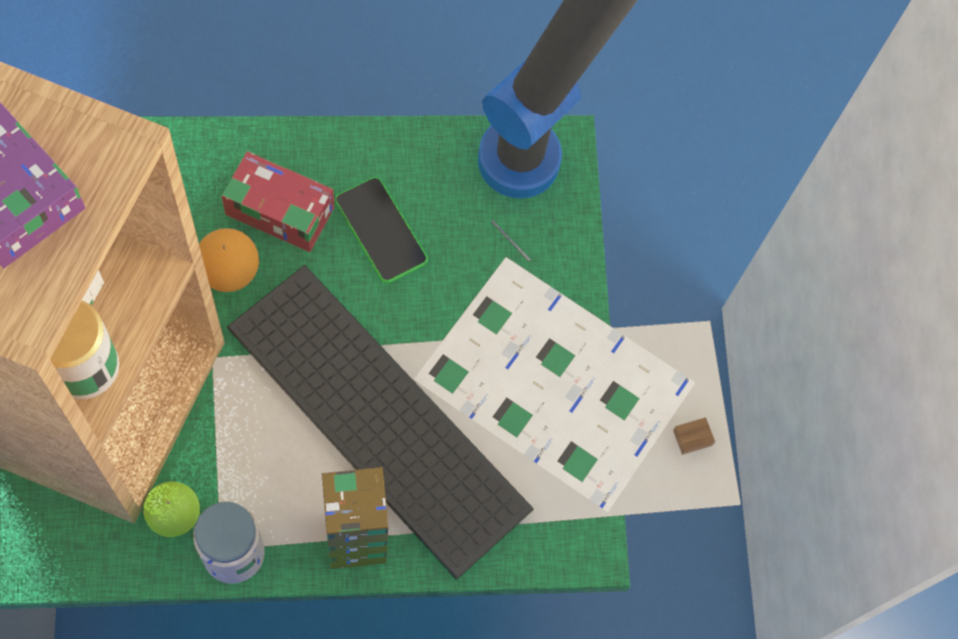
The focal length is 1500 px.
The estimated distance from the phone near (381,230) to the surface at (404,496) is 0.36 meters.
The estimated distance from the surface at (672,214) to the surface at (684,442) is 1.07 meters.
The estimated distance from the jar near (229,542) to the box near (277,202) is 0.46 meters.
